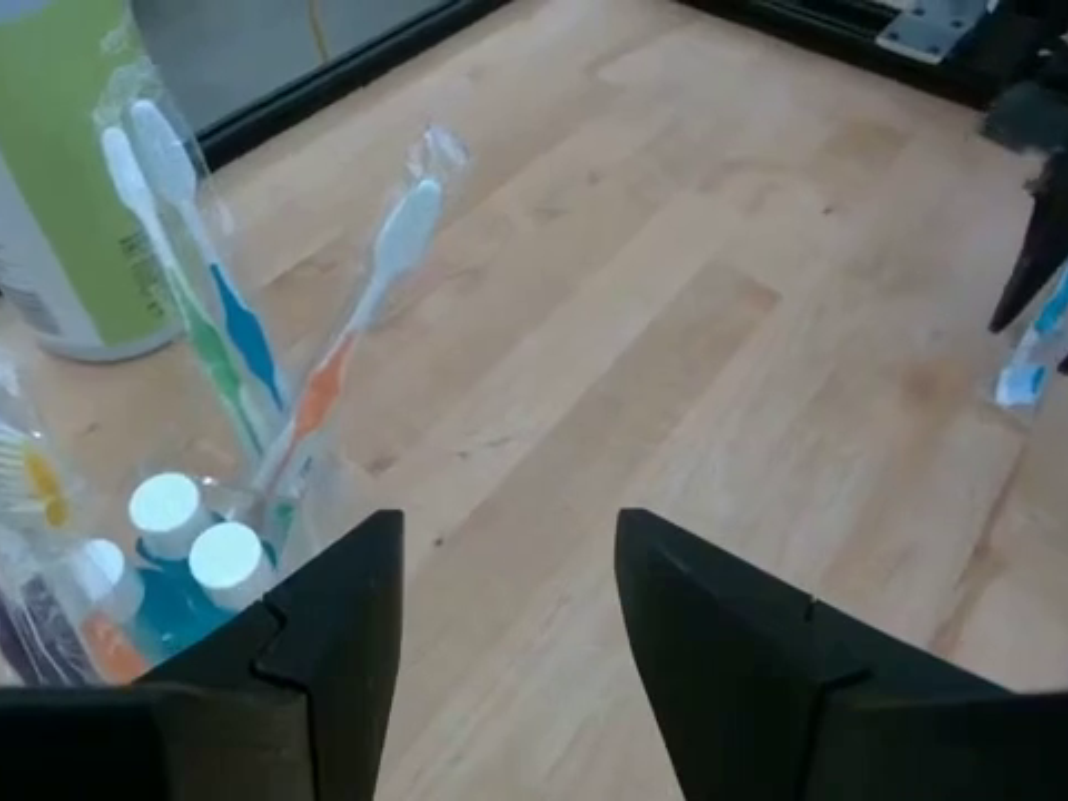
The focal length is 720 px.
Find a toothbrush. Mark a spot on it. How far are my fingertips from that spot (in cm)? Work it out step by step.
Where the fingertips would meet: at (506, 533), depth ≈ 11.0 cm
Toothbrush: at (170, 170), depth ≈ 22.8 cm
Ahead = object depth − fingertip depth = 22.8 − 11.0 = 11.8 cm
Right of the fingertips ≈ -9.6 cm
Down from the fingertips ≈ -9.5 cm
Total distance = √(ahead² + right² + down²) = √(11.8² + (-9.6)² + (-9.5)²) = 17.9 cm
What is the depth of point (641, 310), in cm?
41.5
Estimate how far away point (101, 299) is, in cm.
35.3
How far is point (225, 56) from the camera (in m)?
2.22
